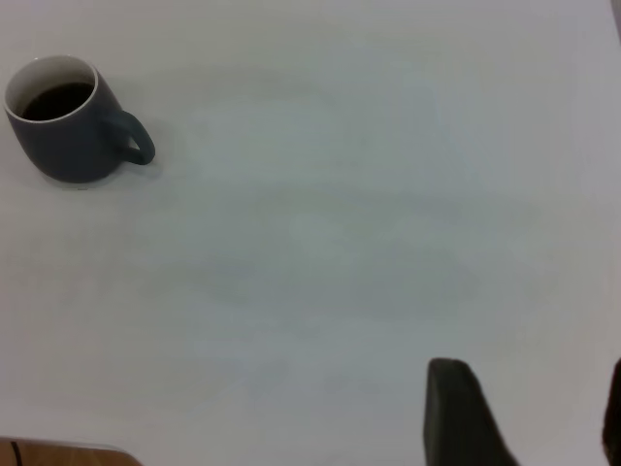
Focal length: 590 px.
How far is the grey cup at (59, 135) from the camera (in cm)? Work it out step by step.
Physical size ~ 9.8 cm
Opposite edges: (31, 159), (112, 93)
Apparent size = sqrt((112 - 31)**2 + (159 - 93)**2) = 104 px
Depth = focal length * physical size / apparent size = 590 * 9.8 / 104 = 55.6 cm
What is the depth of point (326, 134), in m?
0.608
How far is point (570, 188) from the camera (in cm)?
57.4
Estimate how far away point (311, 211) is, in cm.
56.1
